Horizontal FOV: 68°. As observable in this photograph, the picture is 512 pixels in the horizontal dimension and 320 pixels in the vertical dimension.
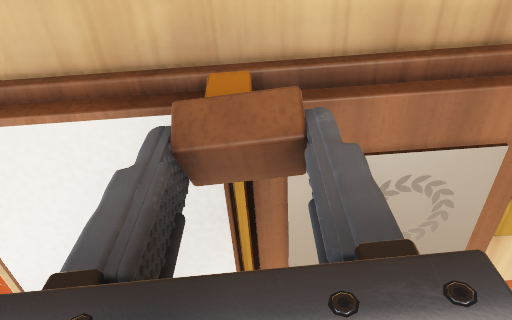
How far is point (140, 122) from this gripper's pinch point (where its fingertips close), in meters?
0.079

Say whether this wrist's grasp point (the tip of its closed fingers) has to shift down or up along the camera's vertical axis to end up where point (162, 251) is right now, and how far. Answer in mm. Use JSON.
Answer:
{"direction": "down", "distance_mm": 33}

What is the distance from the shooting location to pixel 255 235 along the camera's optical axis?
291mm

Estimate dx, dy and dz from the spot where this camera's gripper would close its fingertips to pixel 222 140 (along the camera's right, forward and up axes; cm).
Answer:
(-0.7, -1.9, 0.2)

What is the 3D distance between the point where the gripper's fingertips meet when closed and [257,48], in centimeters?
8.4

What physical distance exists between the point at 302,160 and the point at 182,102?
0.051 meters

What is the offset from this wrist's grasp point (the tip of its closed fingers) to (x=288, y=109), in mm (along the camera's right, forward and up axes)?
(17, -16, 13)

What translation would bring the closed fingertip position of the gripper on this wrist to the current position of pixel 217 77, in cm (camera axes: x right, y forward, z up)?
(-1.6, 4.9, 3.9)

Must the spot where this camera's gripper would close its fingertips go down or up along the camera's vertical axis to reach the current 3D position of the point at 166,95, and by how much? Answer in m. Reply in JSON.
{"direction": "up", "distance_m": 0.031}

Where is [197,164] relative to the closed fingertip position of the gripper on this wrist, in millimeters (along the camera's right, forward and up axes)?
(-17, -9, -7)

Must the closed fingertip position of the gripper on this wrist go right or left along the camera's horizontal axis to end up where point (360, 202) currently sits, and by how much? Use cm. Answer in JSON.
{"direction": "right", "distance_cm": 3.1}

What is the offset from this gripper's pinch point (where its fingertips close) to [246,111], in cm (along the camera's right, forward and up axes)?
(0.2, -1.4, 1.3)

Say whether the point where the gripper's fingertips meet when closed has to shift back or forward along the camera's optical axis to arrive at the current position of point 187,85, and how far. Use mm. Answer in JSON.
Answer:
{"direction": "forward", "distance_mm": 60}

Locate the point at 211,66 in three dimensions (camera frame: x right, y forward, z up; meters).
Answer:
(-0.025, 0.215, 0.053)

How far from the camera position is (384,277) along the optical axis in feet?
0.205

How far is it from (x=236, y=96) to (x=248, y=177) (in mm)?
36

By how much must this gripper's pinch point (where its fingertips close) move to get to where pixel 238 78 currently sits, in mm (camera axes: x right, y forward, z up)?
(-4, 47, 38)

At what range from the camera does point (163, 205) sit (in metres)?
0.121

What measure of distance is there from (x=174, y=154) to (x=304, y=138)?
0.154ft

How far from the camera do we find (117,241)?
0.308 ft
